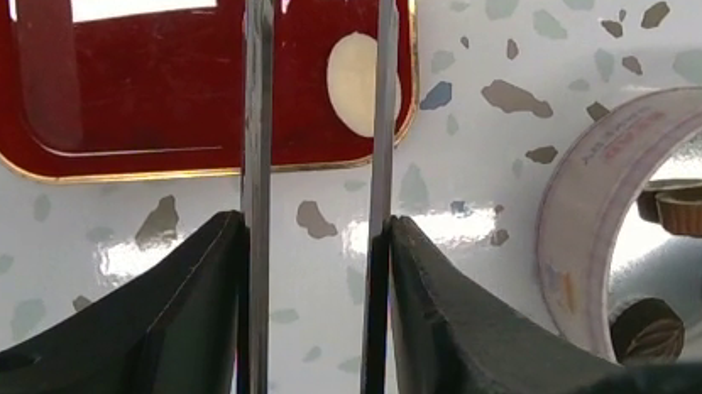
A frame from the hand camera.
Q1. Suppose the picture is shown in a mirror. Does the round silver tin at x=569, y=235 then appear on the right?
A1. No

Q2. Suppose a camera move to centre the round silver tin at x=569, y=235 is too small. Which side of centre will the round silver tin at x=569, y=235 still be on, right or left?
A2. Right

